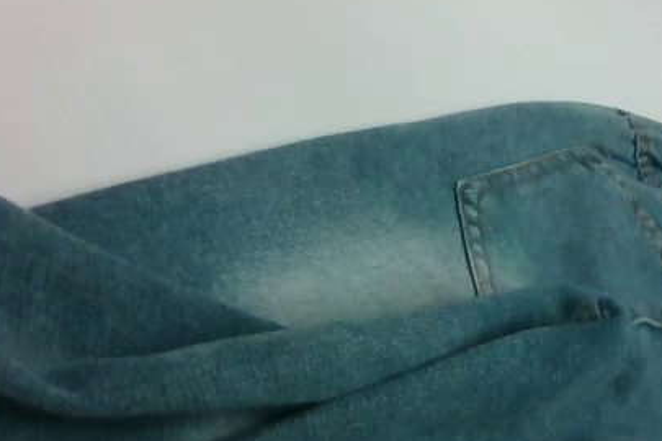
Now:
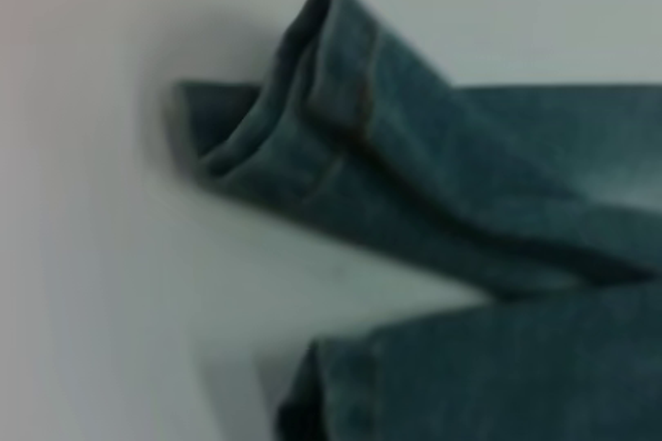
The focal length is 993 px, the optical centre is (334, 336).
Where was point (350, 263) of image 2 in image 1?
out of view
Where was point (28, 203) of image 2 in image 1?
out of view
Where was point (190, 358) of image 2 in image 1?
out of view
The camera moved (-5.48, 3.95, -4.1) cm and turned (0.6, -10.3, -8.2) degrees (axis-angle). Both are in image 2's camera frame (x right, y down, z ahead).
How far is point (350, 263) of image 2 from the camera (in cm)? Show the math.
In image 1: out of view, so can't triangulate
Depth ≈ 27.3 cm
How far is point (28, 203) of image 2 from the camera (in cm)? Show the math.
In image 1: out of view, so can't triangulate
Depth ≈ 23.1 cm
